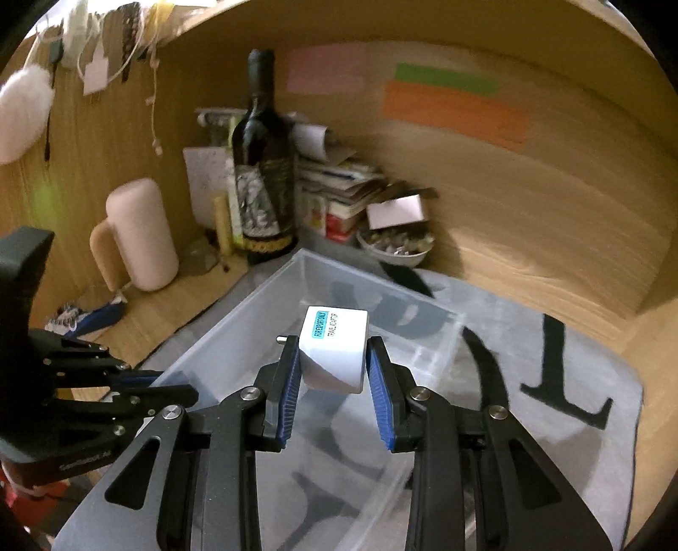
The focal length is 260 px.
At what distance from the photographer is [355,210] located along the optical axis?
33.4 cm

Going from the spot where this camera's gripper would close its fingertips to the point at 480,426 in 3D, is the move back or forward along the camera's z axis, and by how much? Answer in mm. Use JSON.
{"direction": "back", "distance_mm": 67}

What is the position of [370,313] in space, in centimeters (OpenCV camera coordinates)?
(3.6, 3.0, 24.6)

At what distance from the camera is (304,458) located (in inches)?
6.73

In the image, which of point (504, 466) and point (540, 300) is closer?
point (504, 466)

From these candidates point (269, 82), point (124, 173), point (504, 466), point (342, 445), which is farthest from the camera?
point (124, 173)

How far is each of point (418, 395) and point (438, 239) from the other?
35.3 centimetres

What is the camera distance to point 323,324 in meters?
0.117

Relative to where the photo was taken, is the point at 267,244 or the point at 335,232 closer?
the point at 267,244

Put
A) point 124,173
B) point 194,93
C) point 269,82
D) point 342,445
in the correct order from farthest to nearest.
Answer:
point 194,93 → point 124,173 → point 269,82 → point 342,445

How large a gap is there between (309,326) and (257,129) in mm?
230

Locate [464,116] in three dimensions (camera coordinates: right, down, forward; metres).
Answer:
(0.175, -0.220, 0.266)

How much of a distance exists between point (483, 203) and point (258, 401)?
1.218ft

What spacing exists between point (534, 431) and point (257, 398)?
0.270m

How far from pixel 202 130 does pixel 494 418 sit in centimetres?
48.4

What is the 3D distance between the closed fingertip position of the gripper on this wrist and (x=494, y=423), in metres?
0.085

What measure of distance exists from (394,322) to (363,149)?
0.915 ft

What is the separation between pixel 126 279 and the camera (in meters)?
0.319

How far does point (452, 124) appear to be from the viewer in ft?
0.922

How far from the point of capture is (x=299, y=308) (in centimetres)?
27.3

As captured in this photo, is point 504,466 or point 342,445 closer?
point 504,466

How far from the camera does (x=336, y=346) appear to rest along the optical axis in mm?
109

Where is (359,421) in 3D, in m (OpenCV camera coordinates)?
(0.023, 0.118, 0.198)

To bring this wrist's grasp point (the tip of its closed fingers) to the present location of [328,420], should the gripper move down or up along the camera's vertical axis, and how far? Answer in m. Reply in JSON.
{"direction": "down", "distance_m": 0.080}

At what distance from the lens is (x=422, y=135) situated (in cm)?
31.3

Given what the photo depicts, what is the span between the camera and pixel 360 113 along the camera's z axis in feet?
1.114

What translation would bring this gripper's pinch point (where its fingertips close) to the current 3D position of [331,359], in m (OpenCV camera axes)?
(-0.002, -0.003, -0.018)
